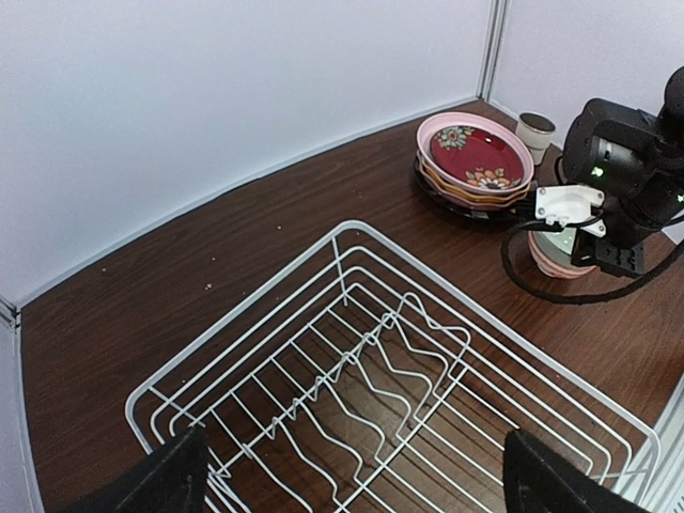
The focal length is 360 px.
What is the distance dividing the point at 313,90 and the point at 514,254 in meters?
0.438

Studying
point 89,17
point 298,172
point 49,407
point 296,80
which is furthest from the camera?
point 298,172

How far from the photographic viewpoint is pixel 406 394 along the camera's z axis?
0.383 m

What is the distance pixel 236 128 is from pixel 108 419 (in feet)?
1.584

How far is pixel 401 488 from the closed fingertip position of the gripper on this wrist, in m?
0.290

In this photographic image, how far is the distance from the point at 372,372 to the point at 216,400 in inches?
7.30

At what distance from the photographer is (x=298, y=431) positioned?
14.22 inches

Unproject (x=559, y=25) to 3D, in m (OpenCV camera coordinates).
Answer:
(0.441, -0.515, 0.555)

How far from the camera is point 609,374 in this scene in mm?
375

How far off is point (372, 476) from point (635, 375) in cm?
37.2

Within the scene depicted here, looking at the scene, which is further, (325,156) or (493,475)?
(325,156)

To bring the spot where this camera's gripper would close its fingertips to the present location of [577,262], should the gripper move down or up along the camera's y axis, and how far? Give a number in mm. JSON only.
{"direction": "up", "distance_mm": 59}

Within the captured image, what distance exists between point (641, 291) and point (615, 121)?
0.402 metres

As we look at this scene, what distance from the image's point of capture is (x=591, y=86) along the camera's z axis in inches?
22.66

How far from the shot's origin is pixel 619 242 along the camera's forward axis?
11.13 inches

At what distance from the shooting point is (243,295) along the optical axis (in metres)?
0.469

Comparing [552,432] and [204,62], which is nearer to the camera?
[552,432]

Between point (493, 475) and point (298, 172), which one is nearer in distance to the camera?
point (493, 475)

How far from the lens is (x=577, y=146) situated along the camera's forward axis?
0.766 feet

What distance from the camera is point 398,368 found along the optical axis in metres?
0.403

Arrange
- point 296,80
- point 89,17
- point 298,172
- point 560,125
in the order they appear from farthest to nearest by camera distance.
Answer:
1. point 560,125
2. point 298,172
3. point 296,80
4. point 89,17

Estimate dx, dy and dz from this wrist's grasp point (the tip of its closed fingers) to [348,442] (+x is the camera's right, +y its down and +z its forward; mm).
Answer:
(-4, 134, 260)

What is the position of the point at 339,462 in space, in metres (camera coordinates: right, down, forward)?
(-0.013, 0.203, 0.340)

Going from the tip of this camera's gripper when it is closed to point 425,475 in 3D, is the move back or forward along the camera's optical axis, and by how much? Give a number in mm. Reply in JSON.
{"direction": "forward", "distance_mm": 235}

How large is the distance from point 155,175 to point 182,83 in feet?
0.521

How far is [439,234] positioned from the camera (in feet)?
1.723

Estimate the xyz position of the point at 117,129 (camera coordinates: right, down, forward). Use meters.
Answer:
(-0.349, -0.206, 0.432)
